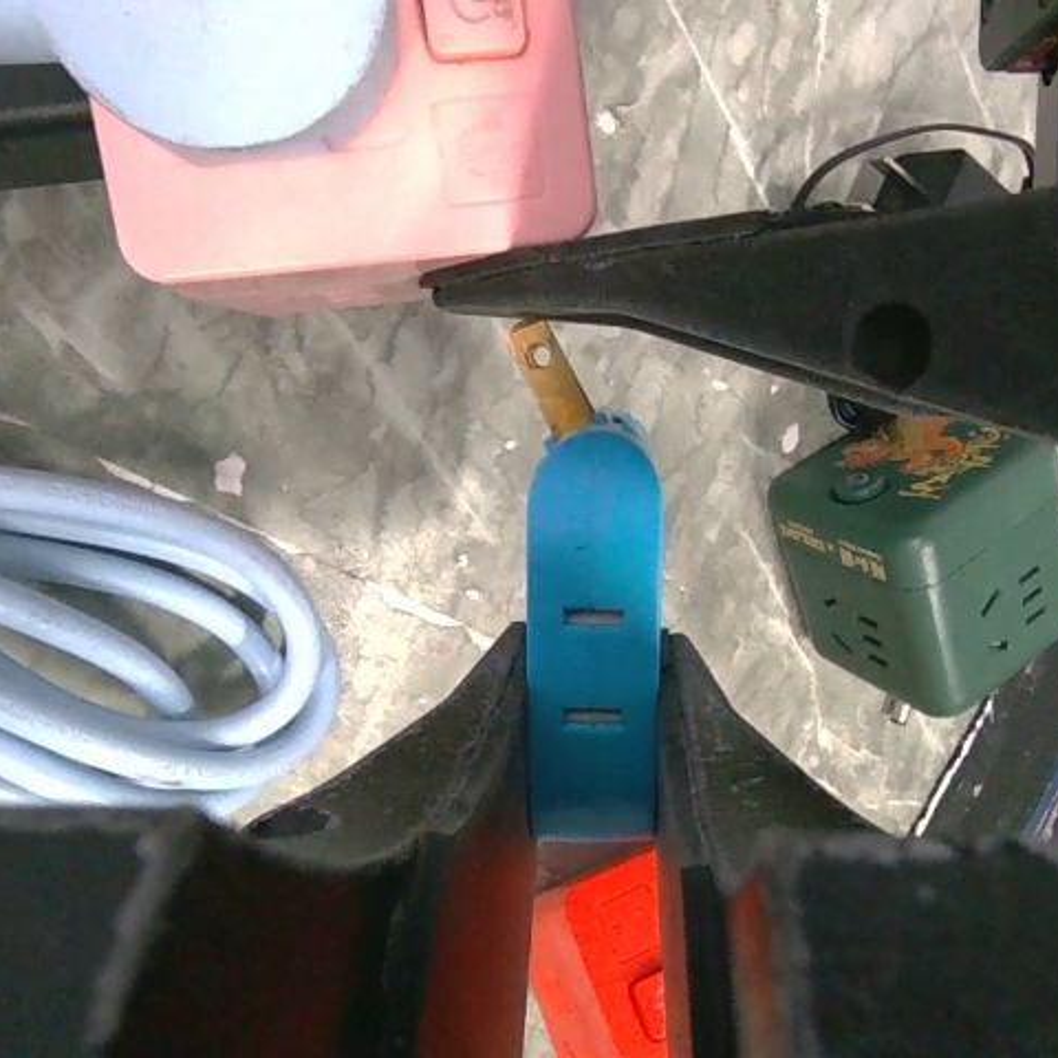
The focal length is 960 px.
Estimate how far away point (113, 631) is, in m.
0.172
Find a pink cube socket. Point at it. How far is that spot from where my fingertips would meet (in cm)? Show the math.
Where the fingertips would meet: pixel (606, 647), depth: about 14.9 cm
Pink cube socket: pixel (307, 225), depth: about 11.7 cm
Forward = object depth - fingertip depth = 11.7 - 14.9 = -3.2 cm
Right of the fingertips: about -3.6 cm
Down from the fingertips: about -5.6 cm
Straight-line distance = sqrt(forward^2 + right^2 + down^2) = sqrt((-3.2)^2 + (-3.6)^2 + (-5.6)^2) = 7.4 cm
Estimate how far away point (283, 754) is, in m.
0.188
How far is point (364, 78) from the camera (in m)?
0.105
